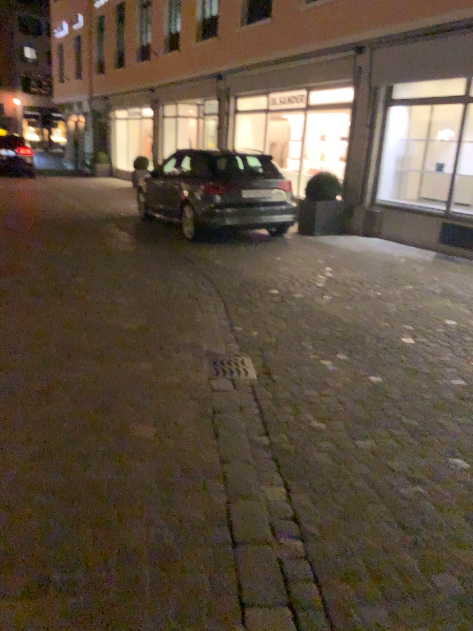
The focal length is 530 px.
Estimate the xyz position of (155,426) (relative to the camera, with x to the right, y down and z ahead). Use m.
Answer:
(-0.41, 0.60, 2.69)

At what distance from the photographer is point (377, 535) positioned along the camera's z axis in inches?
78.6

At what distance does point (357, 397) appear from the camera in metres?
3.15

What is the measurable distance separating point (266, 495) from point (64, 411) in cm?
119

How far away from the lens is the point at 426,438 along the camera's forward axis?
2.69 m

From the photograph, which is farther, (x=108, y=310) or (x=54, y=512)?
(x=108, y=310)

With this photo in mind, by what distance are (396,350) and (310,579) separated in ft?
7.95

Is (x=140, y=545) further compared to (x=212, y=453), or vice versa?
(x=212, y=453)

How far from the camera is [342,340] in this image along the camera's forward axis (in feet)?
13.5

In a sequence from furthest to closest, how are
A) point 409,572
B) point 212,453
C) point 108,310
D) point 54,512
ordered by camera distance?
point 108,310 > point 212,453 > point 54,512 > point 409,572

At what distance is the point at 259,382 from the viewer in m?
3.35

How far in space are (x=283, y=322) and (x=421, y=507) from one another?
2.47m

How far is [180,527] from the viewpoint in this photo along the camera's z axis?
198 cm

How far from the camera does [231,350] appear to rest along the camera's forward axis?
12.7ft

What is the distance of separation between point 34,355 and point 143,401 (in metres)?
1.00

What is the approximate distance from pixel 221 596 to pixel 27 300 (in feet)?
11.6

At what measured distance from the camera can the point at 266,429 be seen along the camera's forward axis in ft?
9.06

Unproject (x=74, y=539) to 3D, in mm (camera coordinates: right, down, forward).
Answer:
(-572, 818, 1868)

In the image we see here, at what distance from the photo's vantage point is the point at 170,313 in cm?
458

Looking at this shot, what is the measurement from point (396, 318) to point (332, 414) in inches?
78.6

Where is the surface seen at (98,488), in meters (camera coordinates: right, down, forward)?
(-0.56, 0.73, 2.16)

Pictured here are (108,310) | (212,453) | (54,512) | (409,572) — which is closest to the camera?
(409,572)
